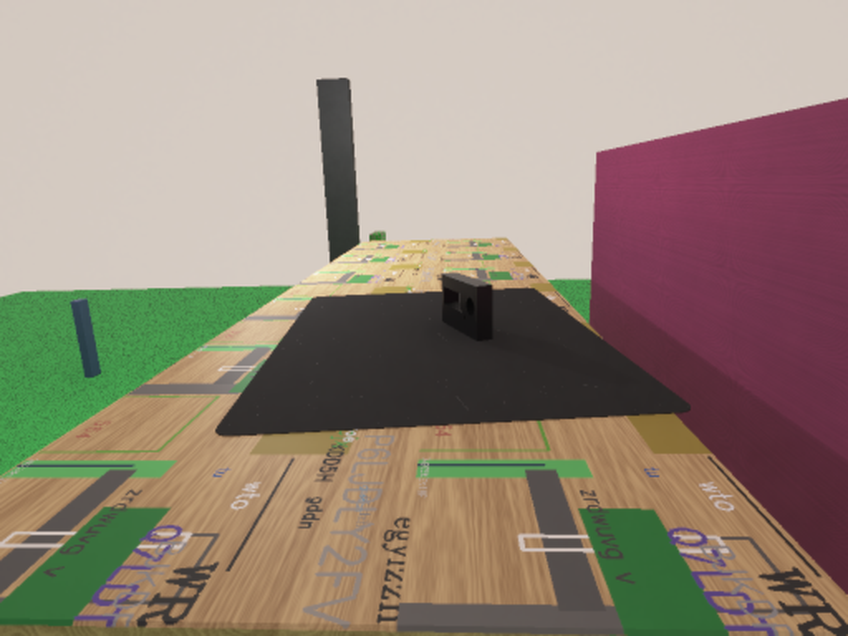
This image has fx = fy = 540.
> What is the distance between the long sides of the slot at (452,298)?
2.6 cm
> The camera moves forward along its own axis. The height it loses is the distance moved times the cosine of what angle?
76 deg
